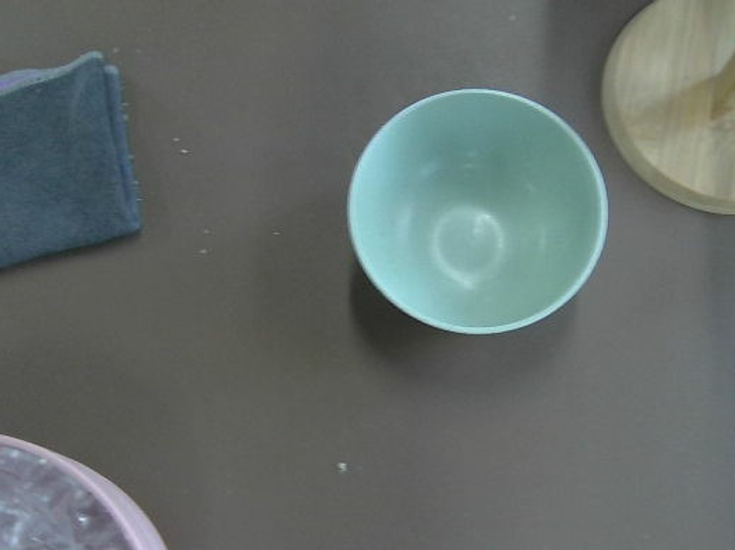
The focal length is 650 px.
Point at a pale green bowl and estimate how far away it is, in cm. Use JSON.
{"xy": [478, 205], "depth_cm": 38.8}
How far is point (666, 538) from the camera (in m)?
0.364
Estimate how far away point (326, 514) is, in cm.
37.5
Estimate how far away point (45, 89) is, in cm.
41.8
